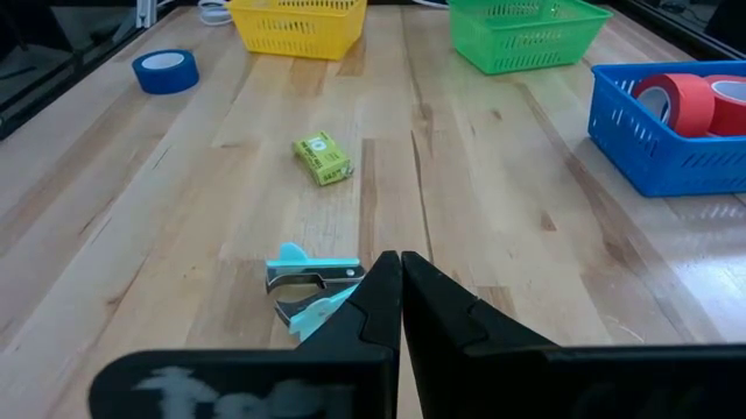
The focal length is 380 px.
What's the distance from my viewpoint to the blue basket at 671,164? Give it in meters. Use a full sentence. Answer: Looking through the camera, the blue basket at 671,164 is about 0.243 meters away.
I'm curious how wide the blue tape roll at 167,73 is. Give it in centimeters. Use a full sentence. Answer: The breadth of the blue tape roll at 167,73 is about 5.9 centimeters.
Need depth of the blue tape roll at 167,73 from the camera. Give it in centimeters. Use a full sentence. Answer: From the lens, the blue tape roll at 167,73 is about 38.9 centimeters away.
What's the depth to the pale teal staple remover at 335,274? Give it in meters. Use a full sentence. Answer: The camera is separated from the pale teal staple remover at 335,274 by 0.207 meters.
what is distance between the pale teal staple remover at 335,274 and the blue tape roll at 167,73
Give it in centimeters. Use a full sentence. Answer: Measured point to point, the pale teal staple remover at 335,274 and the blue tape roll at 167,73 are 31.6 centimeters apart.
